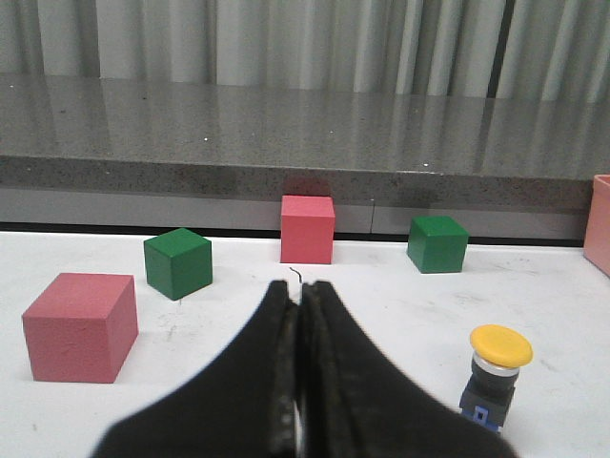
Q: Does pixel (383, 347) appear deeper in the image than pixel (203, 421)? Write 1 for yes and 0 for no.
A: 1
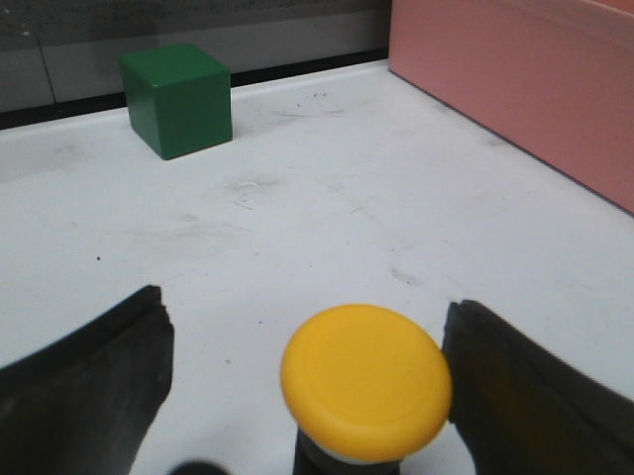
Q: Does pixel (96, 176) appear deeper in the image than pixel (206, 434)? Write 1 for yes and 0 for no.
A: 1
